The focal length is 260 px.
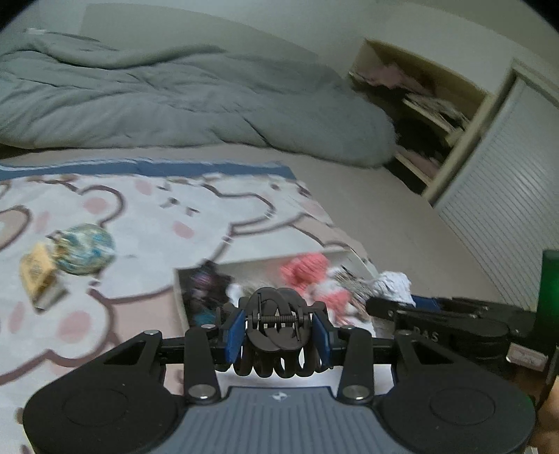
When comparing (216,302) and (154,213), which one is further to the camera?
(154,213)

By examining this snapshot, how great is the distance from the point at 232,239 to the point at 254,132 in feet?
1.537

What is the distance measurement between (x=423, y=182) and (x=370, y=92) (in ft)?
1.951

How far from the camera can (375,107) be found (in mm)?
1045

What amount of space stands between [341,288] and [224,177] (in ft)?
1.186

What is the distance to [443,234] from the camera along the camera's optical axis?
891mm

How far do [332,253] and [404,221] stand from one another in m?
0.511

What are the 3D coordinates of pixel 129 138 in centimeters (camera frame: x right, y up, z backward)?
(-39.0, 30.3, -54.6)

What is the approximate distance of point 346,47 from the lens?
1100mm

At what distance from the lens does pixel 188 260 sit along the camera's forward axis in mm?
385

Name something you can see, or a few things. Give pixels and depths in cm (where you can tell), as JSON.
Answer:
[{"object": "white tray", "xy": [259, 264], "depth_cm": 38.1}, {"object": "small yellow box", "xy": [39, 275]}, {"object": "slatted door", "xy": [506, 195]}, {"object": "bear-print blanket", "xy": [140, 224], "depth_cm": 39.0}, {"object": "blue-green patterned pouch", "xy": [85, 248], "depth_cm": 28.9}]

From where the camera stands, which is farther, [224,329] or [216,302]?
[216,302]

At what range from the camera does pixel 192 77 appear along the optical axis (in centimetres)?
71.1

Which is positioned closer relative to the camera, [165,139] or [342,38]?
[165,139]

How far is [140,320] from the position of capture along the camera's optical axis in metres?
0.288

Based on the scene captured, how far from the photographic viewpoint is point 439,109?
919mm

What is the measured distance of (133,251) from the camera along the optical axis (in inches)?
13.83

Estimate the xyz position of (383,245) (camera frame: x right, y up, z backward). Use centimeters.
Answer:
(28.0, 2.6, -66.0)
